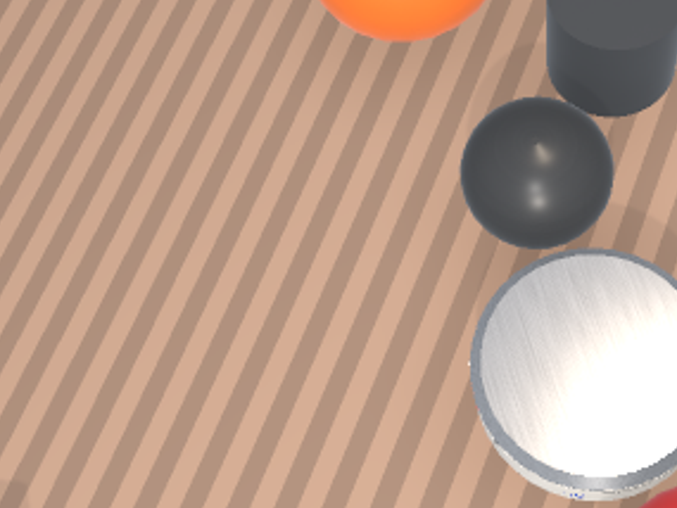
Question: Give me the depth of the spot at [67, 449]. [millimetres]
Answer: 445

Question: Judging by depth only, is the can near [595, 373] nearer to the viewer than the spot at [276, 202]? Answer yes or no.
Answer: yes

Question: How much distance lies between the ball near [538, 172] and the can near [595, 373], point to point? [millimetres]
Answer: 72

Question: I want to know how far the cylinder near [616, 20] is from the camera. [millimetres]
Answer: 404

